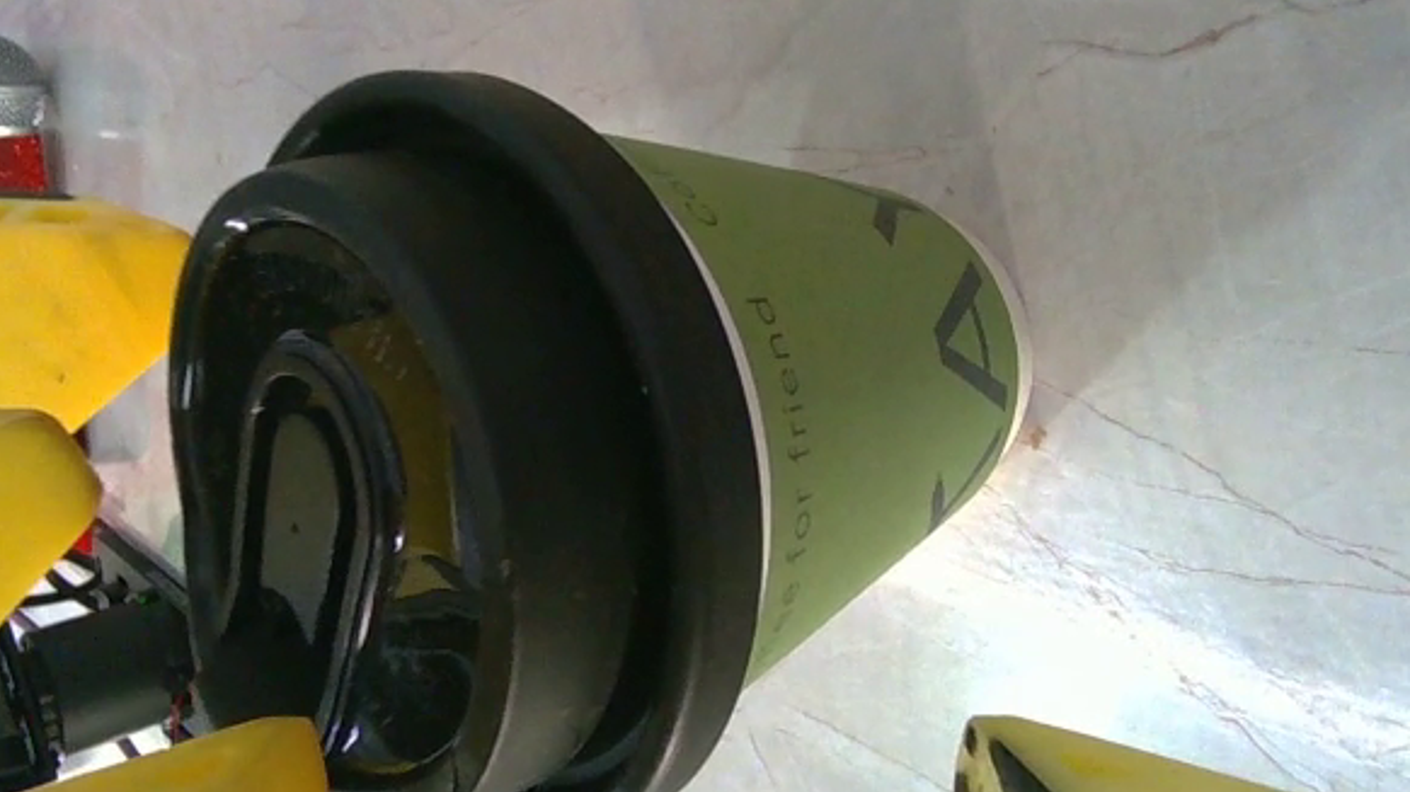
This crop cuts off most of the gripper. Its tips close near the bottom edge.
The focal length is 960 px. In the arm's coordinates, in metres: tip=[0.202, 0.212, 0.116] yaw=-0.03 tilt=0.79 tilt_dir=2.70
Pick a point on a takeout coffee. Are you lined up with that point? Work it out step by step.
Takeout coffee: pixel (587, 454)
Spot straight below the gripper: (638, 767)
Offset right in the image ≈ -0.001 m
Offset up in the image ≈ 0.032 m
Image right, in the arm's axes = (cos(yaw), sin(yaw)) = (cos(-0.03), sin(-0.03)) = (1.000, -0.030)
Image up, in the arm's axes = (-sin(yaw), cos(yaw)) = (0.030, 1.000)
Move = offset right × image right + offset up × image up = -0.001 × (1.000, -0.030) + 0.032 × (0.030, 1.000) = (0.000, 0.032) m
New position = tip + move = (0.202, 0.212) + (0.000, 0.032) = (0.202, 0.244) m
Distance to move = √(0.000² + 0.032²) = 0.032 m
Lined up (within 0.02 m)? 0.032 ≥ 0.02, so no
